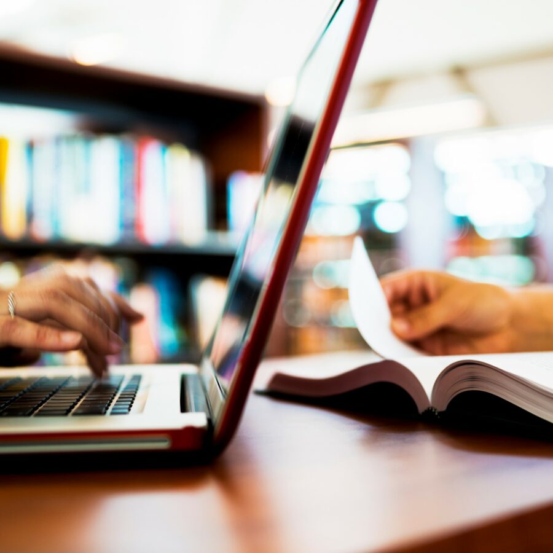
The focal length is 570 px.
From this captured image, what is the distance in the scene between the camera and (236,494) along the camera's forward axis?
0.33m

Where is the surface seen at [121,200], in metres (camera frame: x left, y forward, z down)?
(0.43, 1.57, -0.21)

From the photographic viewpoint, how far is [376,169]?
482cm

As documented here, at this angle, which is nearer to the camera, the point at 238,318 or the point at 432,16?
the point at 238,318

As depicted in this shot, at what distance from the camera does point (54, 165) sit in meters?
1.52

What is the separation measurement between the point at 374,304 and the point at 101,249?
994mm

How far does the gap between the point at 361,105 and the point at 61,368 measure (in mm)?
4316

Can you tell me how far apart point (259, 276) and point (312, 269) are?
4654mm

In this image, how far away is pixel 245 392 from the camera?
0.35 m

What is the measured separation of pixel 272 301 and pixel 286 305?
4.74 meters

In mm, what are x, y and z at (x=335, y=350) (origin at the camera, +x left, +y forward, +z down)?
(-510, 4910, 637)

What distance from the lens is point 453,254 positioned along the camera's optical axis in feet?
15.3

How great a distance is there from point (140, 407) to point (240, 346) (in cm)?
12

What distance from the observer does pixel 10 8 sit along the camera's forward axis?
2906 mm

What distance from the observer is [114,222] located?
61.6 inches

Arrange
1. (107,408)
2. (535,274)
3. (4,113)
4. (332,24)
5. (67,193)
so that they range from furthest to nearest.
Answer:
(535,274) → (4,113) → (67,193) → (332,24) → (107,408)

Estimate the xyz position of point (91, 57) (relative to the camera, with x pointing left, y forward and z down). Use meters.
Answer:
(1.15, 3.54, -1.36)

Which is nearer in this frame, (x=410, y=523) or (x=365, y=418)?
(x=410, y=523)

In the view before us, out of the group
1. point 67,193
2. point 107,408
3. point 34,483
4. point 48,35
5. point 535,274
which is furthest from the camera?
point 535,274

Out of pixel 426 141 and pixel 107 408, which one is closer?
pixel 107 408

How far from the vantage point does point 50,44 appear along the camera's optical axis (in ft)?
11.3

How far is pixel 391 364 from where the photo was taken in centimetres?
54

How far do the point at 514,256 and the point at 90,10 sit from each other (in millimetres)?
3457
